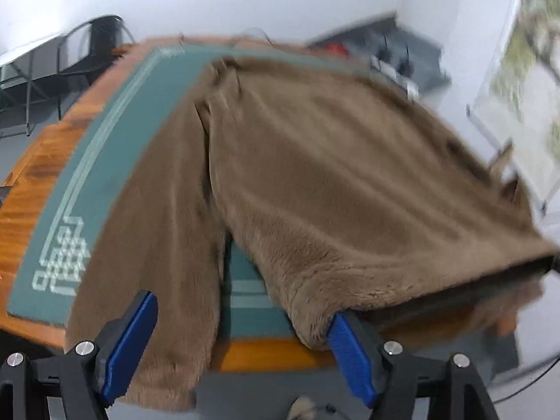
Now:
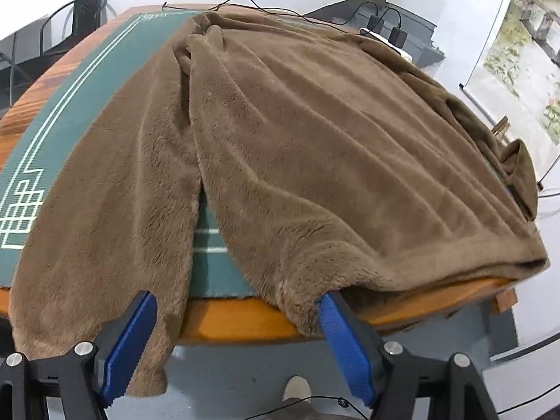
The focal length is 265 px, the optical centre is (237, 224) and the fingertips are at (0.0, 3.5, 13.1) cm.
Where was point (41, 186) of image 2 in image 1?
[83, 235]
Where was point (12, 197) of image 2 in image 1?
[54, 243]
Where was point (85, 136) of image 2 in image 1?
[122, 194]
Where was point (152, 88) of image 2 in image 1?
[180, 149]
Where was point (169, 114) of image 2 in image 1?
[195, 177]
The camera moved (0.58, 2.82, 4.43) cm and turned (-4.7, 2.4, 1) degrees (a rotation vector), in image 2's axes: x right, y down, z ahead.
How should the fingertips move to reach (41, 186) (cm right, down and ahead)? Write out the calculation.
Same point in image 1: (83, 235)
Lens distortion: too large to triangulate
Estimated depth ~ 18.0 cm
Right of the camera ~ -16.8 cm
Down from the camera ~ -3.3 cm
Offset = (right, down, depth) - fingertips = (-16.8, -3.3, 18.0) - (0.0, 3.5, 13.1) = (-16.8, -6.8, 4.9) cm
Would the fingertips close on that exact spot? no
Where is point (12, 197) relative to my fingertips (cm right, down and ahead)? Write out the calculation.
Same point in image 1: (54, 243)
Lens distortion: too large to triangulate
Estimated depth ~ 17.0 cm
Right of the camera ~ -19.9 cm
Down from the camera ~ -2.4 cm
Offset = (right, down, depth) - fingertips = (-19.9, -2.4, 17.0) - (0.0, 3.5, 13.1) = (-19.9, -5.9, 3.9) cm
Would the fingertips close on that exact spot? no
